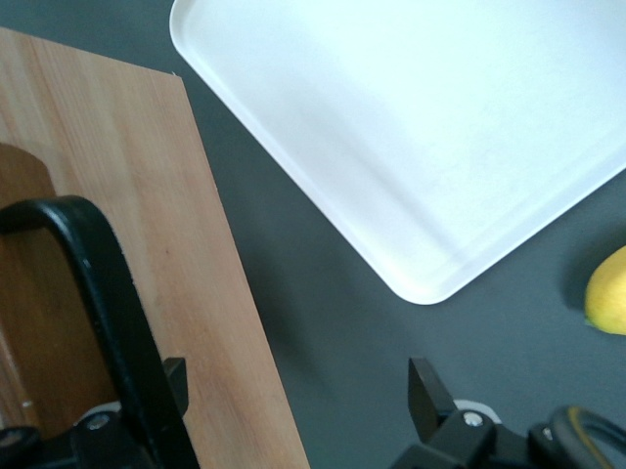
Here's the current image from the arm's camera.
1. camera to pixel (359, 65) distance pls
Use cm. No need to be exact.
32 centimetres
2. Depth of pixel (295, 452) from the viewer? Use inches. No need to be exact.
8 inches
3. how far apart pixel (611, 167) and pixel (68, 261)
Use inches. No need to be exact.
13 inches
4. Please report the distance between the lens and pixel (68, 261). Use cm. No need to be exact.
10 centimetres
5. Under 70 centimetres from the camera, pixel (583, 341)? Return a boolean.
true
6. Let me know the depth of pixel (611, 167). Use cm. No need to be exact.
26 centimetres
